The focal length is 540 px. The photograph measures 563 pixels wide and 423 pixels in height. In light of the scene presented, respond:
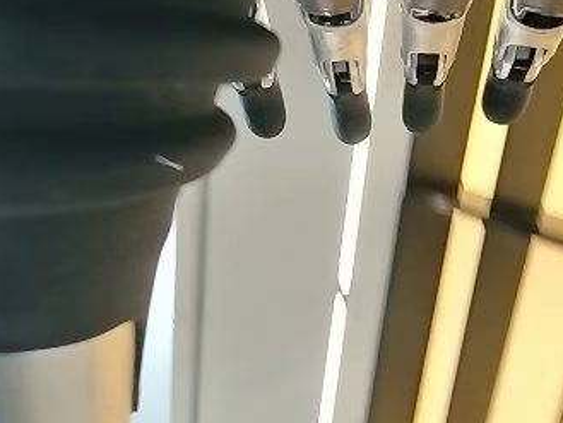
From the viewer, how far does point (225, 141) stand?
0.244 feet

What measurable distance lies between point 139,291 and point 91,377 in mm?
14

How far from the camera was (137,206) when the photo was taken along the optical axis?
7.2 cm

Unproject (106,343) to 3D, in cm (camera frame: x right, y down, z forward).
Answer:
(-2.5, 1.9, 7.9)

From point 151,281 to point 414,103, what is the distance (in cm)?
12.2

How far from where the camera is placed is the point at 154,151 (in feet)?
0.223

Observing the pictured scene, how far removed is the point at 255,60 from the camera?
0.073 metres

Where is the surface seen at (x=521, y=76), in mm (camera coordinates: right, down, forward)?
(63, -35, 142)

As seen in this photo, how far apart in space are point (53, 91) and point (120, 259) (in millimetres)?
23

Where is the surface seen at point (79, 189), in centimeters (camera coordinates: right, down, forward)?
(-2.3, -0.2, 6.6)

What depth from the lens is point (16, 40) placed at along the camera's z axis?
5.8 centimetres

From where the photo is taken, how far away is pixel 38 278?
7.1 cm

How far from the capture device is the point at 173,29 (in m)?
0.064

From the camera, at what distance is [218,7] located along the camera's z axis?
0.217 ft

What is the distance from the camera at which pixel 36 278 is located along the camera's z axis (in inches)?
2.79

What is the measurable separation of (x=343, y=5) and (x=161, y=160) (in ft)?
0.275
